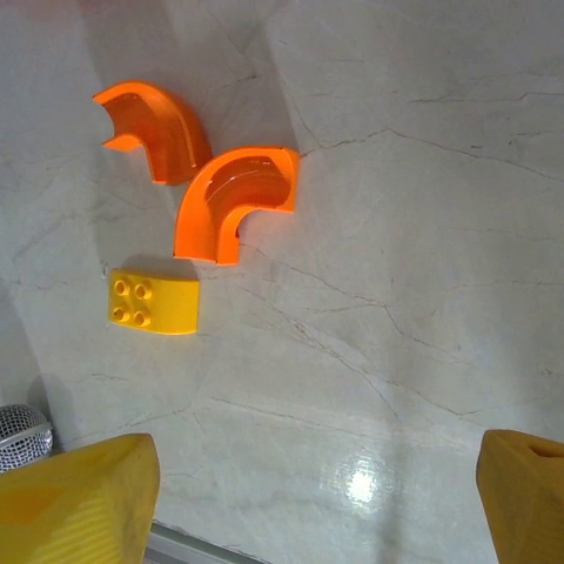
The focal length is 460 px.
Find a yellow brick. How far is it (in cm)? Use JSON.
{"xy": [156, 301], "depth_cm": 26.7}
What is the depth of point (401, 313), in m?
0.23
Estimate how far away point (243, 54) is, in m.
0.25
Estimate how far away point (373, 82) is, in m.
0.23
